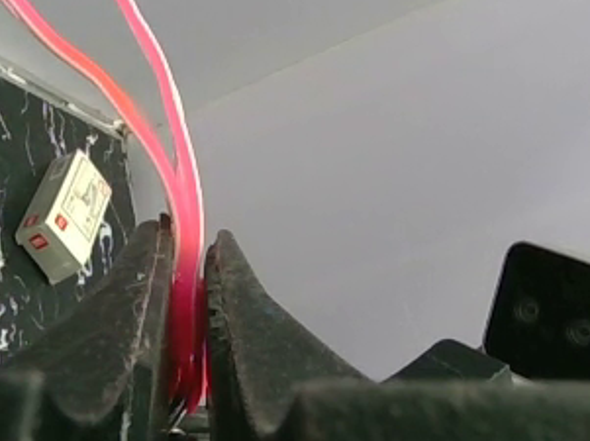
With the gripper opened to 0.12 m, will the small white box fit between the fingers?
Yes
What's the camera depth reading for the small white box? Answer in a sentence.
The photo places the small white box at a depth of 0.616 m.
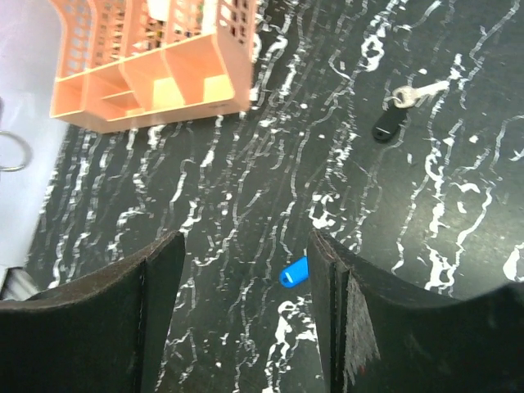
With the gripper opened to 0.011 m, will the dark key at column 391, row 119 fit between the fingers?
No
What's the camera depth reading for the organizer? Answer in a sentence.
The photo places the organizer at a depth of 0.460 m.
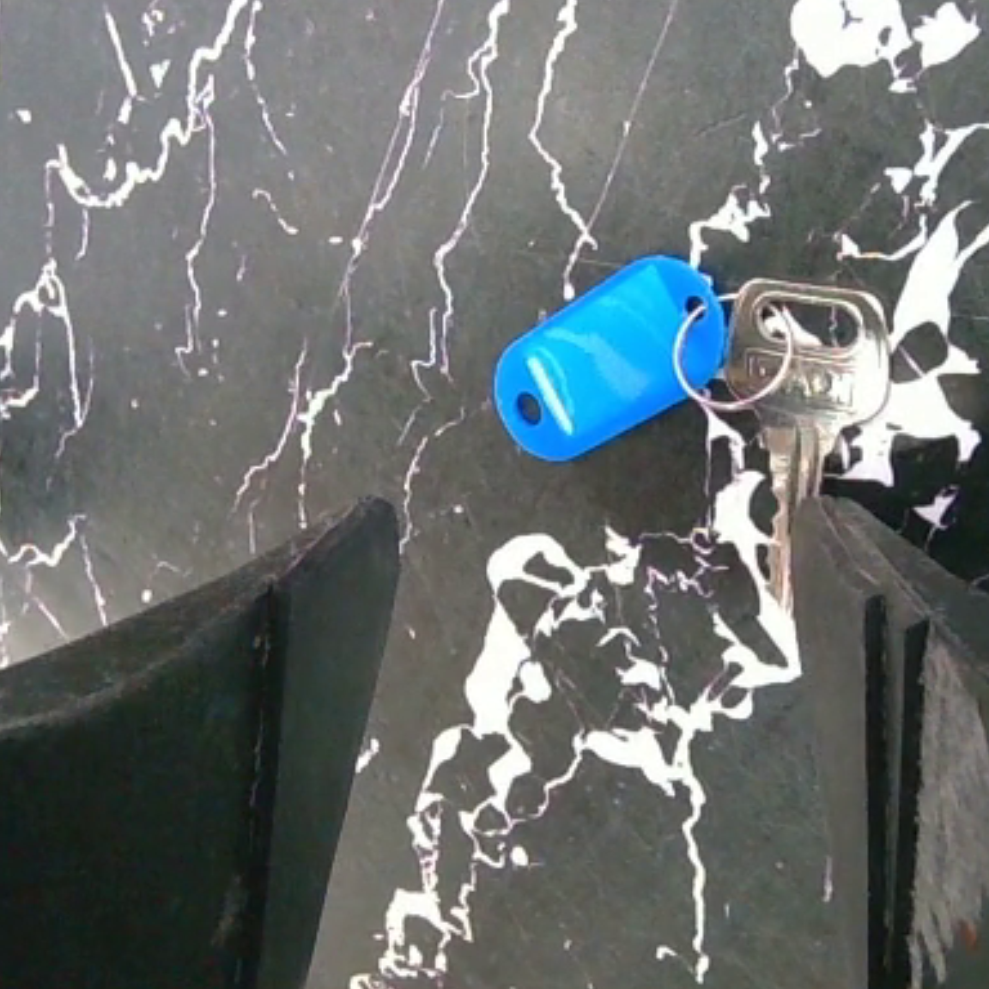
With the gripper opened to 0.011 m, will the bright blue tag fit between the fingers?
No
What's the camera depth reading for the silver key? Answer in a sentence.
The photo places the silver key at a depth of 0.147 m.
